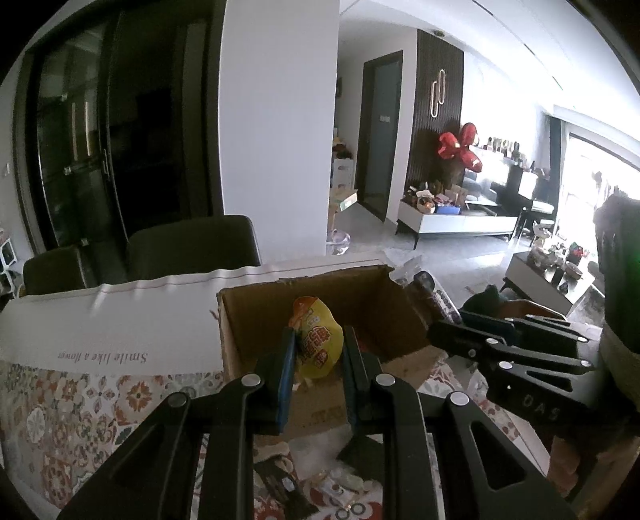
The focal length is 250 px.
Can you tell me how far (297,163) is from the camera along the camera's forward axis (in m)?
1.223

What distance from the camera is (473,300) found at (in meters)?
0.453

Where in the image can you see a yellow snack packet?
(318, 338)

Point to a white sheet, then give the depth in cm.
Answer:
(120,320), 40.1 cm

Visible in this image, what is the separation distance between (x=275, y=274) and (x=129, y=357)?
37.7 cm

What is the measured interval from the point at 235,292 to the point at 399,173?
2.536m

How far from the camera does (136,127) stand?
3.052ft

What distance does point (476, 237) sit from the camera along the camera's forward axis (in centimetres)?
274.5

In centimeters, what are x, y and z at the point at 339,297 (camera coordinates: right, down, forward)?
(3.2, 3.5, 33.9)

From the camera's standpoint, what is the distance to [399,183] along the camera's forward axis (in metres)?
2.400

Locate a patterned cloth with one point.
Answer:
[60,400]

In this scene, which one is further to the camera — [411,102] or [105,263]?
[411,102]

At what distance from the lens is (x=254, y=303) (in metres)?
0.294

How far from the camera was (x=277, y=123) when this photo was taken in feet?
3.499

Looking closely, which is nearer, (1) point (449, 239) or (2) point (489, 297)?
(2) point (489, 297)

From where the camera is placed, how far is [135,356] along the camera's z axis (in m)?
0.338

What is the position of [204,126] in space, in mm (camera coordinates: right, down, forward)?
(-587, -756, 1018)

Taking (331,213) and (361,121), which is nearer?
(331,213)

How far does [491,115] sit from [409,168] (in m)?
1.529

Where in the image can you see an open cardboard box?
(256, 320)

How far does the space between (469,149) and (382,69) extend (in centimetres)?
146.1
